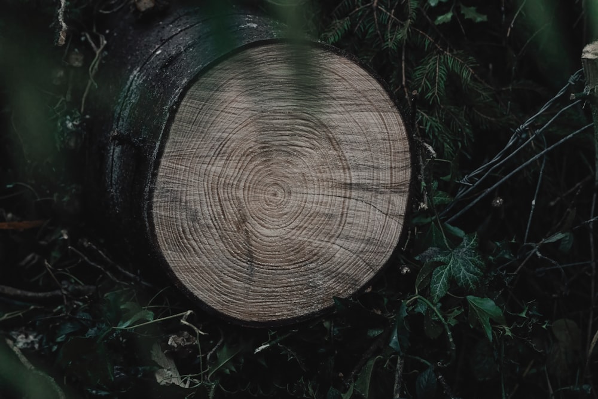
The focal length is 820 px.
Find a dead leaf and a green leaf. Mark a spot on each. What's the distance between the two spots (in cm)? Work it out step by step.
Dead leaf: pixel (166, 369), depth ≈ 103.1 cm
Green leaf: pixel (453, 267), depth ≈ 100.4 cm
Offset across the image ≈ 37.9 cm
Depth offset = 103.1 − 100.4 = 2.7 cm
Distance = √(offset across the image² + depth offset²) = √(37.9² + 2.7²) = 38.0 cm
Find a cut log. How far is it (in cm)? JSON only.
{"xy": [253, 166], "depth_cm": 92.4}
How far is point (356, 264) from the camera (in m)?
0.977
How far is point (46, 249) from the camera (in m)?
1.193
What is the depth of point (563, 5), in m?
1.180
